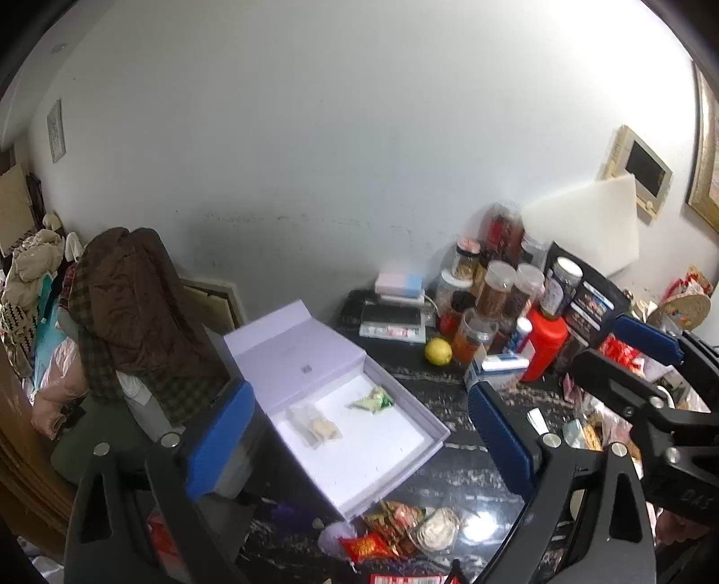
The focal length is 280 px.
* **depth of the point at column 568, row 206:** 458 millimeters
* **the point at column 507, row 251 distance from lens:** 544 millimeters
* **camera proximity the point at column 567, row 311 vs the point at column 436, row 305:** the point at column 567, row 311
